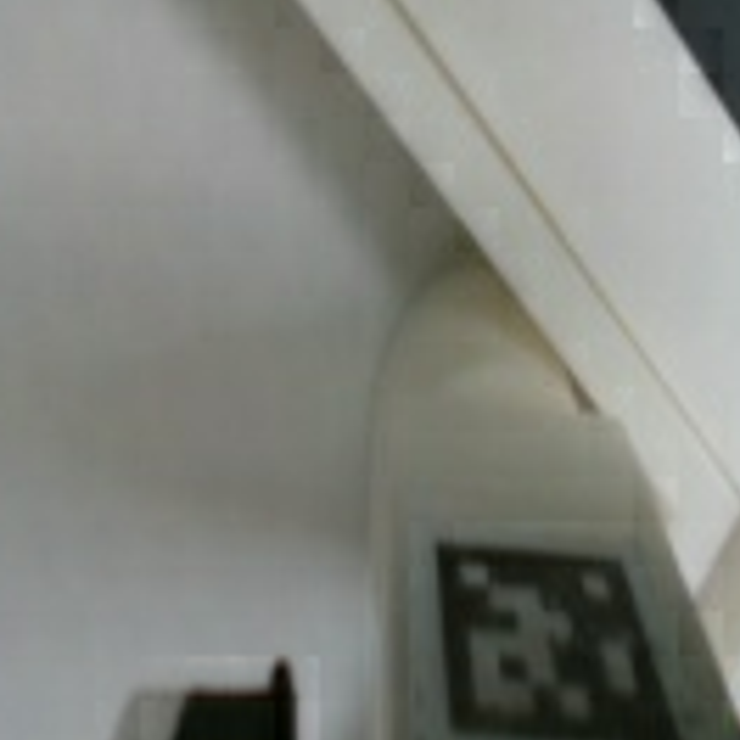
Q1. Checking: how far is point [636, 686] from my camera right now?
1: 7.2 cm
2: 12.0 cm
A1. 1

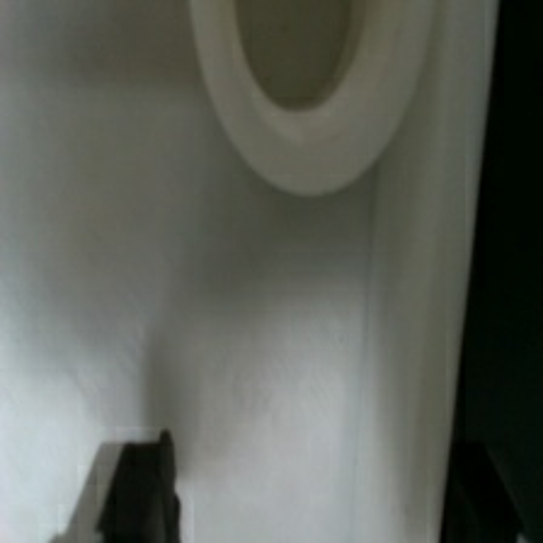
Q2. Checking: how far is point [71, 461] from my camera right now?
1: 18.9 cm
2: 9.0 cm
3: 27.4 cm
4: 13.0 cm
A2. 2

